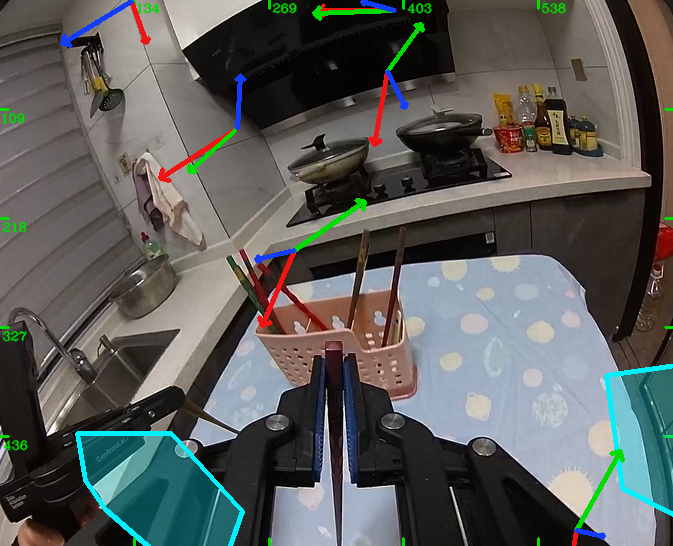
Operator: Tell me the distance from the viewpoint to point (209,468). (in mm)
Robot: 60
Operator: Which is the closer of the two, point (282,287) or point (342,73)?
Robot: point (282,287)
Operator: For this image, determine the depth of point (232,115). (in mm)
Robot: 1052
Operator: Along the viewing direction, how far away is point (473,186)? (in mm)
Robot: 766
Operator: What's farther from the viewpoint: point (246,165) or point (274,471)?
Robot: point (246,165)
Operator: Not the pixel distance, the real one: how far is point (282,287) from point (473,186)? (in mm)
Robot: 662
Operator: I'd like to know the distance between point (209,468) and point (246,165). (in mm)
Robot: 1215
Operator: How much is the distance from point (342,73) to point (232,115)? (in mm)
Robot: 480
